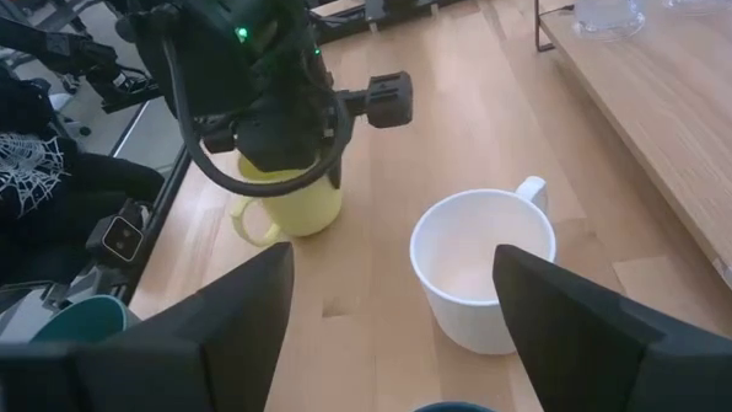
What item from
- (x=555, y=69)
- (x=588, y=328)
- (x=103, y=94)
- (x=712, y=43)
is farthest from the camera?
(x=103, y=94)

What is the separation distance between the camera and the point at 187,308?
0.221 feet

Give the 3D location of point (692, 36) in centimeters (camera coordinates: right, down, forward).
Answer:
(30.8, -16.0, 37.4)

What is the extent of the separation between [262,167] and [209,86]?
0.287 feet

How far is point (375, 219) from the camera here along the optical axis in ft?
1.33

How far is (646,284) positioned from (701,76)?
195 millimetres

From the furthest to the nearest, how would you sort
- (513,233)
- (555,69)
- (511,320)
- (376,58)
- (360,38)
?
(360,38) → (376,58) → (555,69) → (513,233) → (511,320)

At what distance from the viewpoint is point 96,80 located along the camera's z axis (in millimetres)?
747

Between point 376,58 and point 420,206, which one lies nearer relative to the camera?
point 420,206

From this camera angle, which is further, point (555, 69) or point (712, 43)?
point (555, 69)

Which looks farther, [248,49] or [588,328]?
[248,49]

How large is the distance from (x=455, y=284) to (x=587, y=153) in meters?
0.19

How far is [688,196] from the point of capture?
0.27 meters

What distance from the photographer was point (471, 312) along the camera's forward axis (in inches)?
9.23

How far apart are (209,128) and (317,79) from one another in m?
0.10

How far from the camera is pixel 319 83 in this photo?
28.9cm

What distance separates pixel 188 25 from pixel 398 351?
0.851 ft

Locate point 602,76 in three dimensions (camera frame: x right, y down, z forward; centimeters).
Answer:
(22.5, -12.3, 37.6)

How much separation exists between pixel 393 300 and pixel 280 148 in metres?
0.16

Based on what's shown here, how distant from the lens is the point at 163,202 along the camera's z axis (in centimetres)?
53.2

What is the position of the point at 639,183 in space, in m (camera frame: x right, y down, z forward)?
(0.233, -0.019, 0.339)

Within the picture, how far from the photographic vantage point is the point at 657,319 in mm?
67

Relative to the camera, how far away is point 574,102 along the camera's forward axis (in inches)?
16.80
